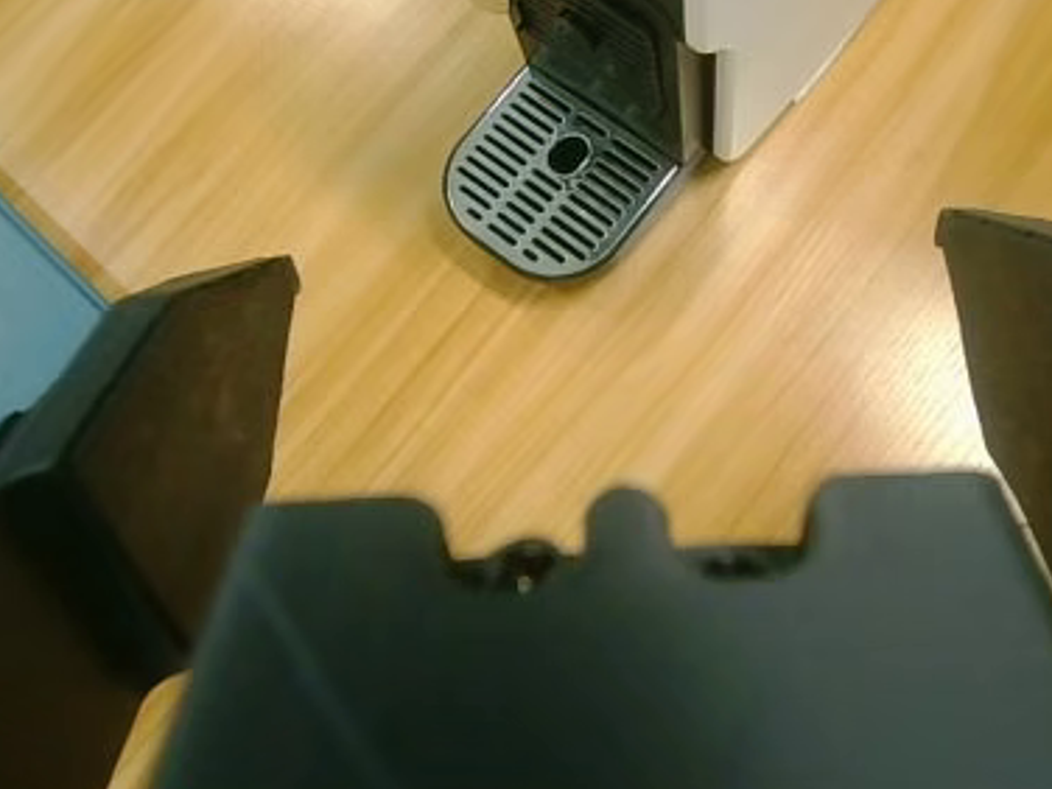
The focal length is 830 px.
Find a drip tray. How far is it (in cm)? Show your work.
Pixel: (555, 183)
Opposite edges: (470, 131), (629, 237)
Apparent size = √((629 − 470)² + (237 − 131)²) = 191 px
True size ≈ 8.3 cm
Depth = focal length × true size ÷ apparent size = 830 × 8.3 ÷ 191 = 36.1 cm
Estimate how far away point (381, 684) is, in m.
0.05
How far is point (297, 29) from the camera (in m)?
0.41
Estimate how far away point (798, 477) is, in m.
0.32
